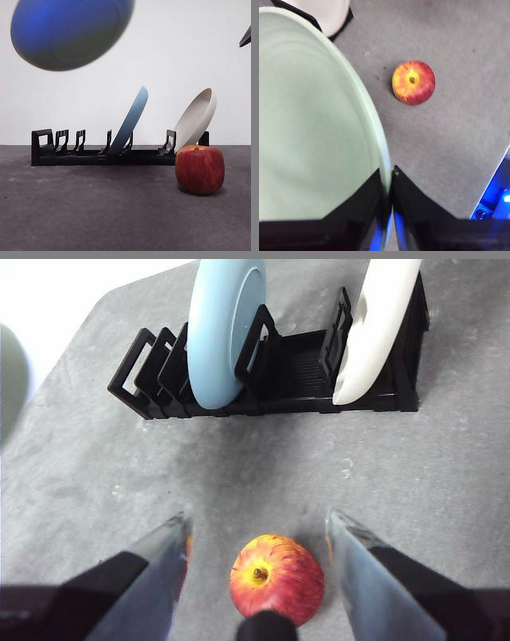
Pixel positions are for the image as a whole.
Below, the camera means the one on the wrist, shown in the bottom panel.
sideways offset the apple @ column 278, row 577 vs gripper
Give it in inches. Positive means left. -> -0.5
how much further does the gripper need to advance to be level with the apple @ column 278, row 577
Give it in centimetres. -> 9.6
